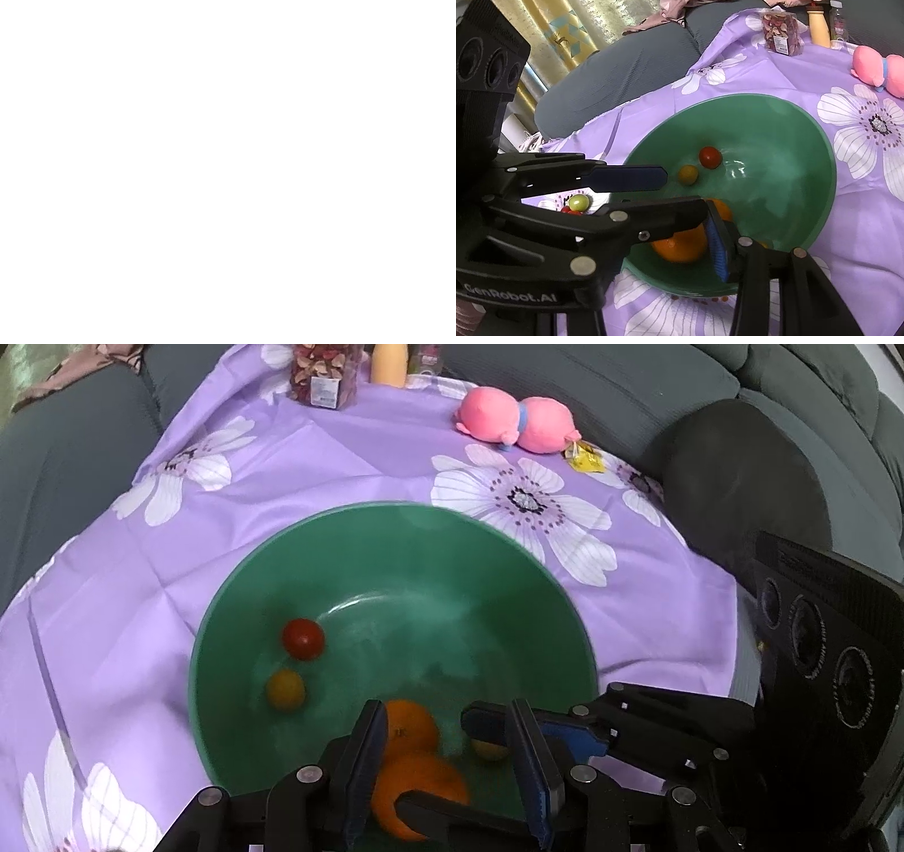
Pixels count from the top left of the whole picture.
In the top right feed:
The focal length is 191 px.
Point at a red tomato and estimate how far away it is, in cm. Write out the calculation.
Location: (710, 157)
Edge pixels: (701, 148), (718, 166)
Apparent size = √((718 − 701)² + (166 − 148)²) = 25 px
True size ≈ 3.1 cm
Distance from the camera = focal length × true size ÷ apparent size = 191 × 3.1 ÷ 25 = 23.7 cm
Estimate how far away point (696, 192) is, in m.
0.23
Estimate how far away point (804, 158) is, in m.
0.15
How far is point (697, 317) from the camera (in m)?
0.11
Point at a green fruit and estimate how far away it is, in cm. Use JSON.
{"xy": [579, 202], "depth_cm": 29.3}
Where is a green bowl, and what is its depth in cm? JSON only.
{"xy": [820, 153], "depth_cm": 11.4}
